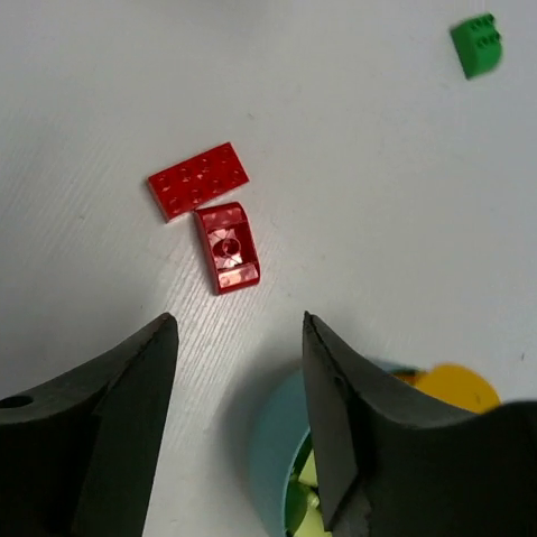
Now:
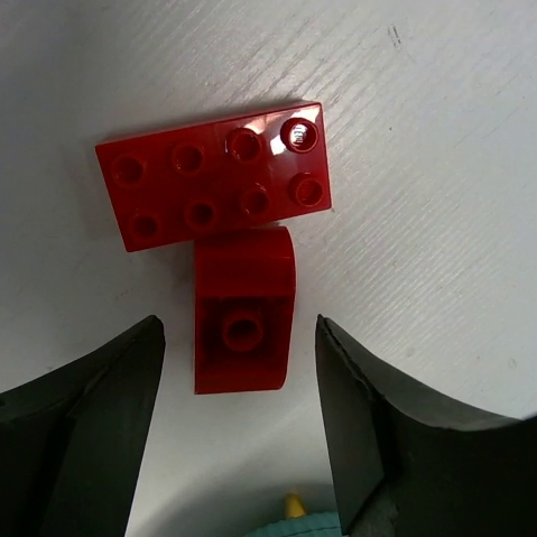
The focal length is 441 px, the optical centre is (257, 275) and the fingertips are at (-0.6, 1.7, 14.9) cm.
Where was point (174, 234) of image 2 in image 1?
[187, 206]
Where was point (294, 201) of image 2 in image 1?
[233, 180]
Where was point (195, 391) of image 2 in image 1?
[215, 294]
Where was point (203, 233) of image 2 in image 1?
[199, 204]
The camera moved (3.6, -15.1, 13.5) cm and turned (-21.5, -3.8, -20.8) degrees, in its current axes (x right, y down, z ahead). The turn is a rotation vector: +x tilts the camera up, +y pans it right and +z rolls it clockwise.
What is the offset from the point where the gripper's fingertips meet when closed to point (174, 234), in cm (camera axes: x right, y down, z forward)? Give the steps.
Same point in image 1: (187, 206)
Lens distortion: small
With the camera's turn undone = (187, 206) rotated by (21.5, 3.8, 20.8) degrees = (274, 2)
Parallax in y = 2 - 234 = -232 px
Pixels from centre = 2 - 275 = -273 px
Depth = (focal length × move down - pixels from centre × move ahead) / parallax = (441 × (-15.1) - (-273) × 13.5) / (-232) = (-6659.1 - (-3685.5)) / (-232) = -2973.6 / (-232) = 12.8 cm
Right of the camera = (x - centre x) × depth / focal length = (174 - 257) × 12.8 / 441 = -2.4 cm
Down from the camera = (y - centre y) × depth / focal length = (234 - 275) × 12.8 / 441 = -1.2 cm
Offset = (right, down, depth) - fingertips = (-2.4, -1.2, 12.8) - (-0.6, 1.7, 14.9) = (-1.8, -2.9, -2.1) cm
Between the fingers? no
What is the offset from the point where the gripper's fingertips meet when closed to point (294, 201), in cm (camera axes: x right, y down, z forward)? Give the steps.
Same point in image 1: (233, 180)
Lens distortion: small
With the camera's turn undone = (233, 180) rotated by (21.5, 3.8, 20.8) degrees = (335, -12)
Parallax in y = -12 - 201 = -213 px
Pixels from centre = -12 - 275 = -287 px
Depth = (focal length × move down - pixels from centre × move ahead) / parallax = (441 × (-15.1) - (-287) × 13.5) / (-213) = (-6659.1 - (-3874.5)) / (-213) = -2784.6 / (-213) = 13.1 cm
Right of the camera = (x - centre x) × depth / focal length = (294 - 257) × 13.1 / 441 = 1.1 cm
Down from the camera = (y - centre y) × depth / focal length = (201 - 275) × 13.1 / 441 = -2.2 cm
Offset = (right, down, depth) - fingertips = (1.1, -2.2, 13.1) - (-0.6, 1.7, 14.9) = (1.7, -3.9, -1.8) cm
Between the fingers? no
